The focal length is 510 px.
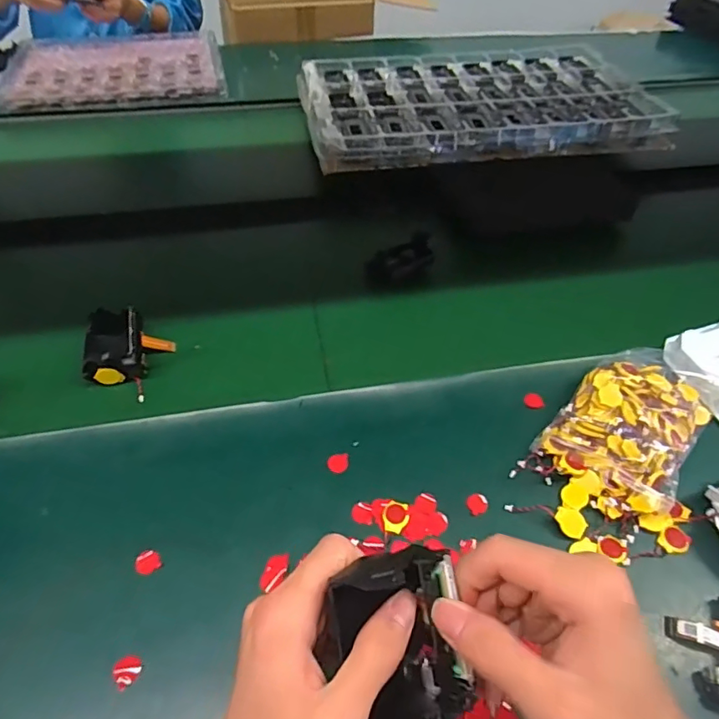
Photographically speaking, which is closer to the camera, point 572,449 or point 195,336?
point 572,449

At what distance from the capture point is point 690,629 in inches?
13.59

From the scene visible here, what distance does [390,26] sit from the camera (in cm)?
117.6

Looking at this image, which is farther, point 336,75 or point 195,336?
point 336,75

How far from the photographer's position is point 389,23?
3.855 ft

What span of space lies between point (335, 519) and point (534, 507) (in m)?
0.154

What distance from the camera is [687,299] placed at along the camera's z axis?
0.540 metres

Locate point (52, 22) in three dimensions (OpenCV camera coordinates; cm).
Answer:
(-68.6, -75.3, 114.9)

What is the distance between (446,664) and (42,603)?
0.278 meters

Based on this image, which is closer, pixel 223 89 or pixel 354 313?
pixel 354 313

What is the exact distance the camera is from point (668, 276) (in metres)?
0.569

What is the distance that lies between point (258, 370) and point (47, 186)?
2.201ft

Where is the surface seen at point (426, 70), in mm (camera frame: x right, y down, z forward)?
(111, -475, 846)

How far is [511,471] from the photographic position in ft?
1.360

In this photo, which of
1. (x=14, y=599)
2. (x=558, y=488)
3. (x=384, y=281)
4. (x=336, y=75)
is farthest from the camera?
(x=336, y=75)

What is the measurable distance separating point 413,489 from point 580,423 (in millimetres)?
151

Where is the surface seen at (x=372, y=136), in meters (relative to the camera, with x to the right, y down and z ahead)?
(0.017, -0.295, 0.683)

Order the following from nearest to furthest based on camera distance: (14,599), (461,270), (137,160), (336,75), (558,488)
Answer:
(14,599) → (558,488) → (461,270) → (336,75) → (137,160)

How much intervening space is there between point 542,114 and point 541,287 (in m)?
0.362

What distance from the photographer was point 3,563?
36.4 centimetres

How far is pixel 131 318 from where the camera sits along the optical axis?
48.8cm

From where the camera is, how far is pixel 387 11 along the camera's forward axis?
1.154 m

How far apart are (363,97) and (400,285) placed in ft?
1.183
